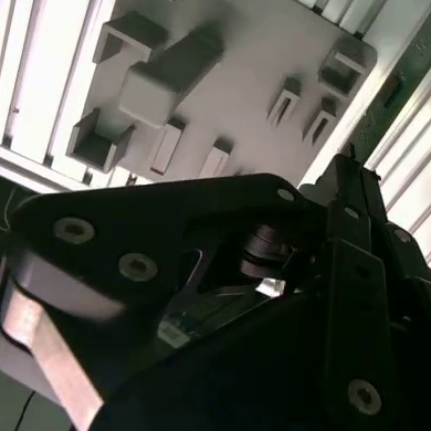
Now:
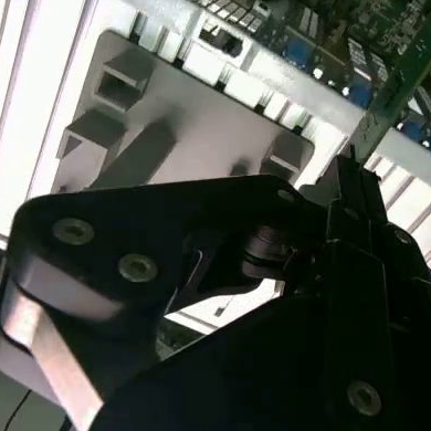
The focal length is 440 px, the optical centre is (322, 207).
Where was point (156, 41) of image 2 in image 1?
out of view
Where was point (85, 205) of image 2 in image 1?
on the gripper
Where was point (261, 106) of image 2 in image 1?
[320, 5]
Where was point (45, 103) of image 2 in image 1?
[78, 8]
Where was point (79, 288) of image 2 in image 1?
on the gripper
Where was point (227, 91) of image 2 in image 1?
out of view
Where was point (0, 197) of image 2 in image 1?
[25, 126]
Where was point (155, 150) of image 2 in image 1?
[203, 53]
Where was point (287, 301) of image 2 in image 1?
on the gripper
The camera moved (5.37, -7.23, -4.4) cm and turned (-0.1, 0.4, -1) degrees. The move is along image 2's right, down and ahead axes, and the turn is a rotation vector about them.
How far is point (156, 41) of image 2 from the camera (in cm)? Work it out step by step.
Match in image 1: out of view, so can't triangulate
Depth by eye ≈ 36.7 cm
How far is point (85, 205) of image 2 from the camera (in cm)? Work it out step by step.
Match in image 1: it moves with the camera, so can't triangulate
Depth by eye ≈ 8.1 cm
